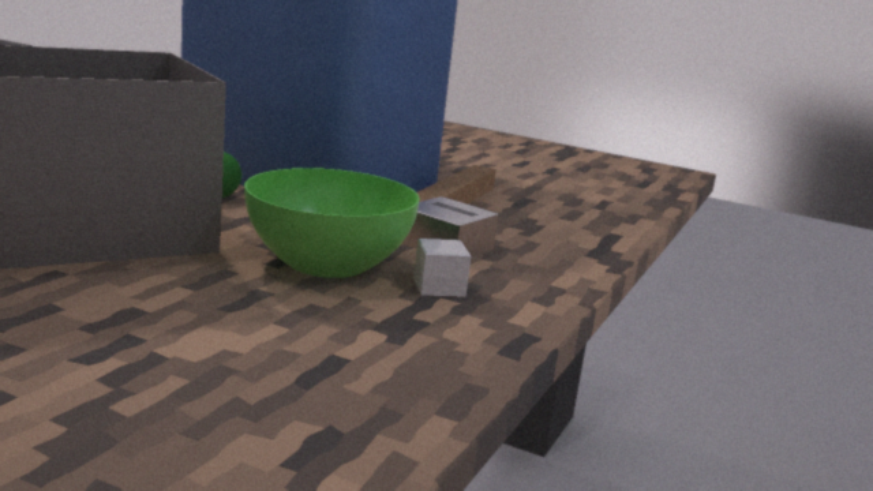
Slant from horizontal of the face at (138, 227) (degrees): 90
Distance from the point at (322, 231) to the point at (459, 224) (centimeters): 15.8
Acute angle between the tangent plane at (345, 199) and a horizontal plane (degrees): 68
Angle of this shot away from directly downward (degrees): 72
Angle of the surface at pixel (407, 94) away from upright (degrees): 0
